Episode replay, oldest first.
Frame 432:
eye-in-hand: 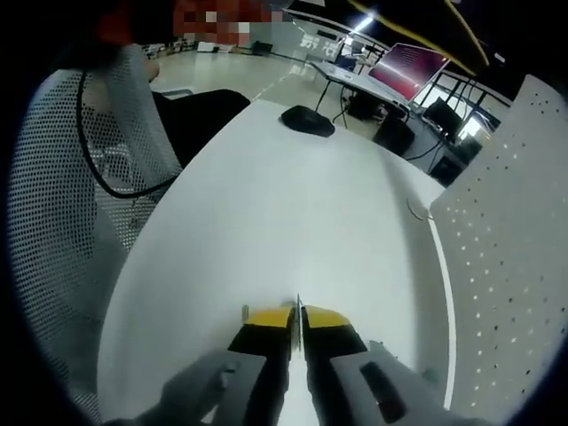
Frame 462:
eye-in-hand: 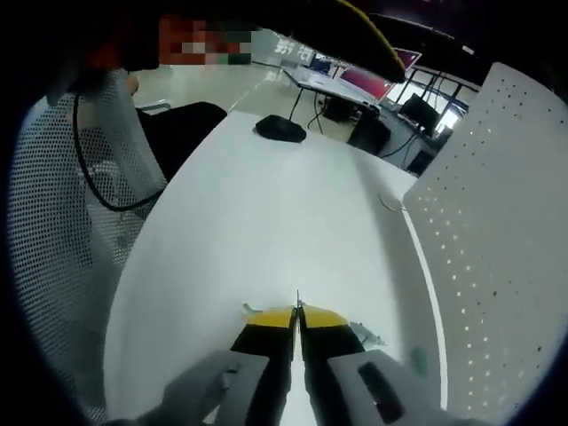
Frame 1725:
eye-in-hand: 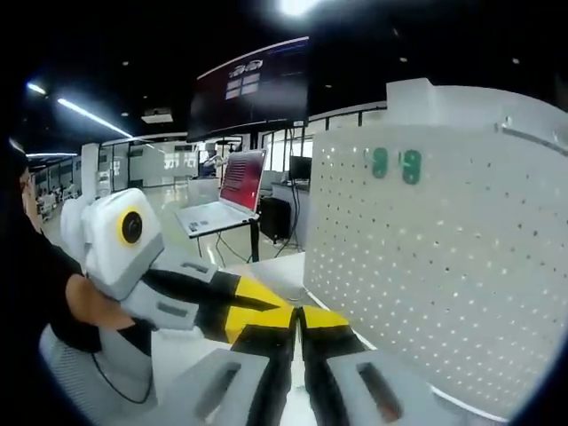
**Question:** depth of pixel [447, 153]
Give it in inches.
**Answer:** 6.0

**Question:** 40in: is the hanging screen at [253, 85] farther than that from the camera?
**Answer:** no

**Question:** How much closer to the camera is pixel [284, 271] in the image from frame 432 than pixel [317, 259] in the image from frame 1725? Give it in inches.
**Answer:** 9.4

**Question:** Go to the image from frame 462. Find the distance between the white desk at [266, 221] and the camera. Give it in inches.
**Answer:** 8.1

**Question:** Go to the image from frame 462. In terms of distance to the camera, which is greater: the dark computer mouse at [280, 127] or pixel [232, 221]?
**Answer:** dark computer mouse at [280, 127]

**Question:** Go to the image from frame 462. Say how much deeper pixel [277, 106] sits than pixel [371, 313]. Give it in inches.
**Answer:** 97.2

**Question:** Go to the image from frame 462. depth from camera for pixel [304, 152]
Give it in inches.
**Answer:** 13.2

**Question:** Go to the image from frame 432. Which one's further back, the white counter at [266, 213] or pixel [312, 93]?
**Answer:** pixel [312, 93]

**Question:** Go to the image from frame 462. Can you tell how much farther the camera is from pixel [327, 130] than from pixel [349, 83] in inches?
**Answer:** 86.0

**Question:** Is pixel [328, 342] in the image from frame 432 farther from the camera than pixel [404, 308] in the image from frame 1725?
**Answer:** no

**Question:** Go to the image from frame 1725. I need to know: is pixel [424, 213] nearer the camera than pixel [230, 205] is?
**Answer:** yes

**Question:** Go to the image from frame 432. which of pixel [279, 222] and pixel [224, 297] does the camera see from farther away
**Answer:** pixel [279, 222]

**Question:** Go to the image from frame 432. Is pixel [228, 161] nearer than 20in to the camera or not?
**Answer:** yes

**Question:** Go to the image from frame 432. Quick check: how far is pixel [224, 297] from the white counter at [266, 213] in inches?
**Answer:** 3.5

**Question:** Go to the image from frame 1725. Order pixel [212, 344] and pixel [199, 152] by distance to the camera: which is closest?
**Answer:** pixel [212, 344]

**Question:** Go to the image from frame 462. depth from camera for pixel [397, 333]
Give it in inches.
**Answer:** 6.3

